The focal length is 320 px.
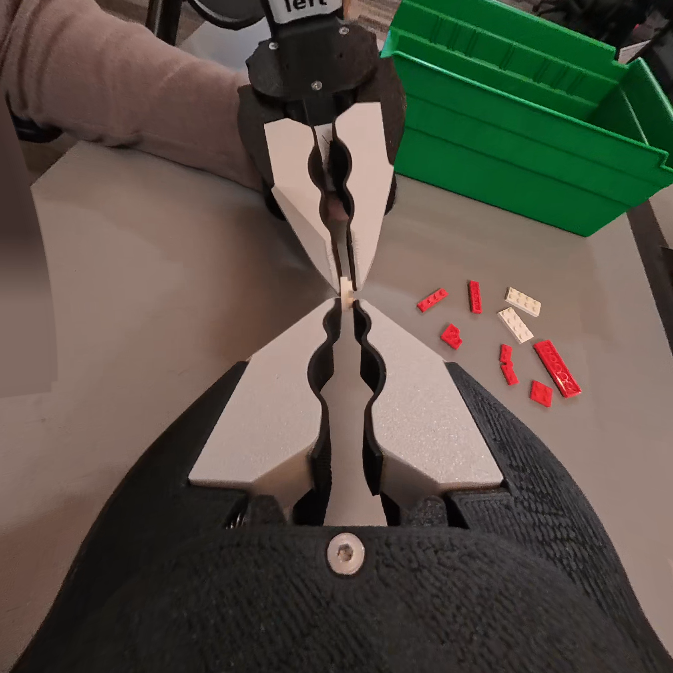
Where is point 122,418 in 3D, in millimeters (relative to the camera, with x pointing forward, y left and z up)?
(193, 123, -47)

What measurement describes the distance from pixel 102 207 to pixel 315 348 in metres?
0.25

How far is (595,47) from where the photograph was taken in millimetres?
351

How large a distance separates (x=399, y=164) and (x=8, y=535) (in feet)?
1.28

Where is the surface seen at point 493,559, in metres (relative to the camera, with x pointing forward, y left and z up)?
(0.049, -0.024, -0.034)

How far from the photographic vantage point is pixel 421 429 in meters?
0.07

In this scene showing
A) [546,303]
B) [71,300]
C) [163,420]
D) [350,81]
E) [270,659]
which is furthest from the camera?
[546,303]

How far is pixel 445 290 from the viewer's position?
28.0 centimetres

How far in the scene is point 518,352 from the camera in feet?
0.87

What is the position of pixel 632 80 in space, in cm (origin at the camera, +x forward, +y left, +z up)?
(35.3, -34.2, 29.6)

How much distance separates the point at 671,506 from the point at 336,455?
0.825ft

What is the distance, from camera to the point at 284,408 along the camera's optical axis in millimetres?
82

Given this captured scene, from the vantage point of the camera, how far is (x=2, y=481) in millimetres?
171

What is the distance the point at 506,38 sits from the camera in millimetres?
362

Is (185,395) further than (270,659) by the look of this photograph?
Yes

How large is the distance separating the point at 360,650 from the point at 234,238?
10.46 inches

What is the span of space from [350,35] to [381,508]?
273 millimetres

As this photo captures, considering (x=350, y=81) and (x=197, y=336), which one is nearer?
(x=350, y=81)

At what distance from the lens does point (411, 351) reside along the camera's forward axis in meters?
0.10

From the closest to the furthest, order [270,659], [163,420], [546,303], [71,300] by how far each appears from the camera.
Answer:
1. [270,659]
2. [163,420]
3. [71,300]
4. [546,303]

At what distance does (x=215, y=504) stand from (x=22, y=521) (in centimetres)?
17.5

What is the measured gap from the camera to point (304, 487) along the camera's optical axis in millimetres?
74

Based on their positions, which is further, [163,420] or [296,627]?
[163,420]
